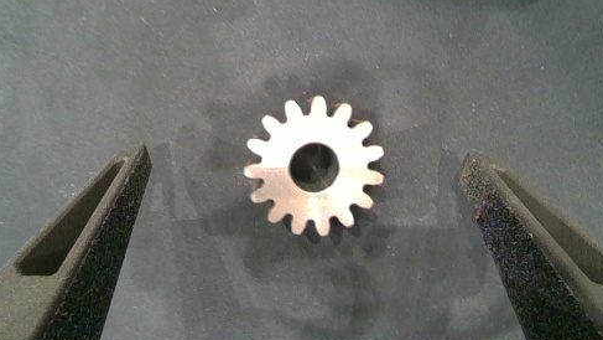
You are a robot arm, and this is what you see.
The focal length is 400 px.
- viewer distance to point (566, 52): 15cm
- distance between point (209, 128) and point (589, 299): 11cm
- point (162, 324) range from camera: 15cm
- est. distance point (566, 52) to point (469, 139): 4cm
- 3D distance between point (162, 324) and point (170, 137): 7cm
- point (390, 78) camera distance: 14cm
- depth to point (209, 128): 14cm
